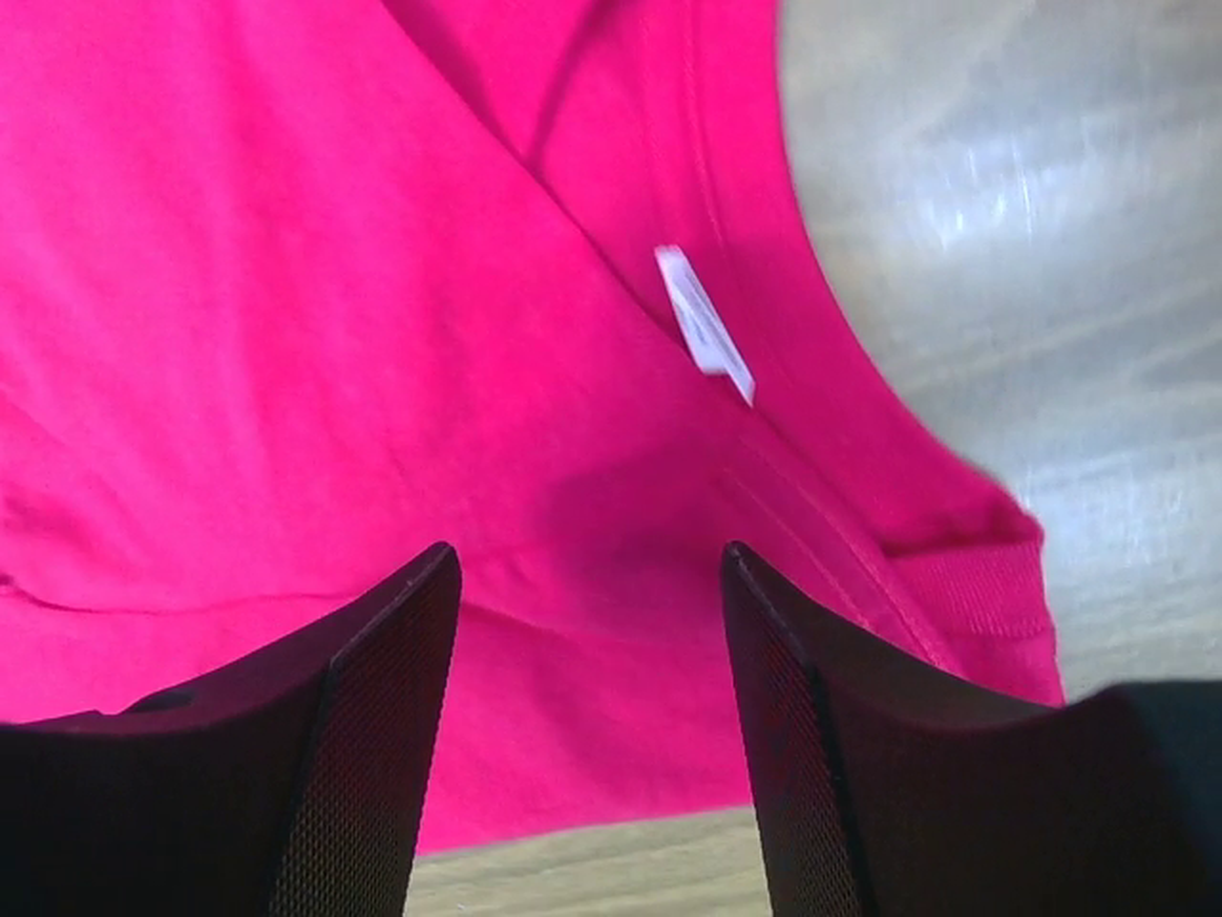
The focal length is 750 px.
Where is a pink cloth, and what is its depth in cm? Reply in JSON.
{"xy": [337, 316], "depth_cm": 18.2}
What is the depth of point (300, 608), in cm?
20.5
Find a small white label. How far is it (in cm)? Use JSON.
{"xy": [707, 335], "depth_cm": 15.8}
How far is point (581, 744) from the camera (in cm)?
19.4
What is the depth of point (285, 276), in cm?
18.3
